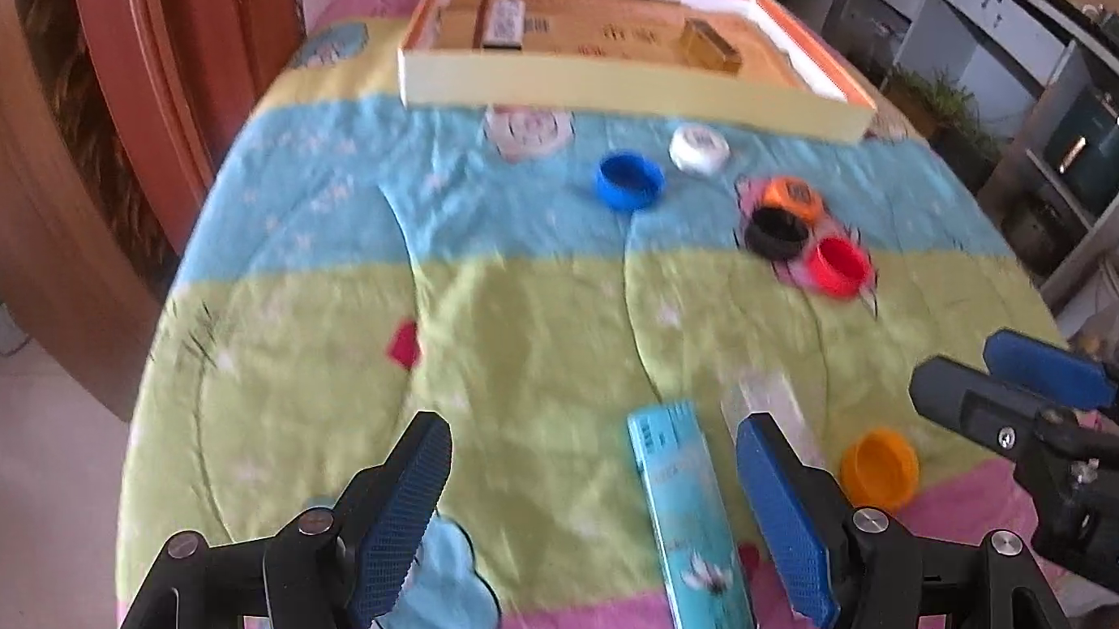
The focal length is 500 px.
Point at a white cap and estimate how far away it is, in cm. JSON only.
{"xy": [698, 151], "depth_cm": 24.2}
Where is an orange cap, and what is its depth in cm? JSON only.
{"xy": [879, 466], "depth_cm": 15.6}
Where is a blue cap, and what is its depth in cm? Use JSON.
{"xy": [631, 180], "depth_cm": 22.9}
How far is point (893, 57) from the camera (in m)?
1.37
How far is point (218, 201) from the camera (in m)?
0.19
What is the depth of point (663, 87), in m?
0.26
